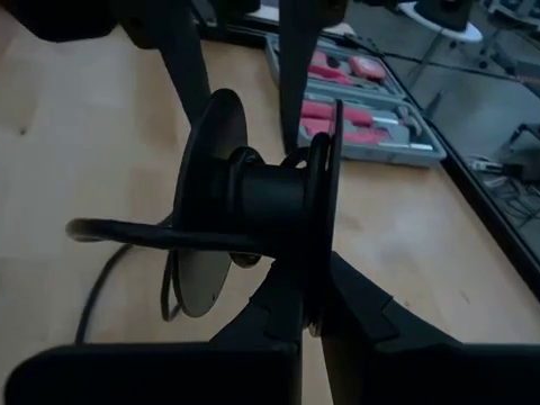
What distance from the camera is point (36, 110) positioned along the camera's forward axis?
34.1cm

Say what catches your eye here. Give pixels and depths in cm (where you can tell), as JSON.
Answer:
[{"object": "thin black cord", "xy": [127, 232]}, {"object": "black spool", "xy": [251, 203], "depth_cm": 10.8}, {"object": "tool case", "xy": [362, 113], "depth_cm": 47.3}]

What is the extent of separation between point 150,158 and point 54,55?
185mm

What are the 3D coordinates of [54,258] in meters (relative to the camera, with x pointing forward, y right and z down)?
(0.252, -0.148, 0.038)

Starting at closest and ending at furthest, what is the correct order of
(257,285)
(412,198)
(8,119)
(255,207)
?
(255,207), (257,285), (8,119), (412,198)

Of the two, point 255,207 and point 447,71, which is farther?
point 447,71

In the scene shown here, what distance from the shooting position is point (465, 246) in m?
0.382

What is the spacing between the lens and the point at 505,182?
6.740 feet

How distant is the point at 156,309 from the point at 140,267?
0.118 ft

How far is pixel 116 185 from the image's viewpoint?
12.19 inches

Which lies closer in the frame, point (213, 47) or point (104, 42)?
point (104, 42)

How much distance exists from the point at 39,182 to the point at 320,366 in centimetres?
25.5

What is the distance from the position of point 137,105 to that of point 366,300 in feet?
1.224

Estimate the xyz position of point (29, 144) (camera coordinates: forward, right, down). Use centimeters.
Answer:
(31.2, -20.4, -4.9)

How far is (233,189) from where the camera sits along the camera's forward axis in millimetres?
109

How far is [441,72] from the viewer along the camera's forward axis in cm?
298.1

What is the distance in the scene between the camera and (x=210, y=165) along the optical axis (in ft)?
0.370

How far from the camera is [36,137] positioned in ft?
1.047
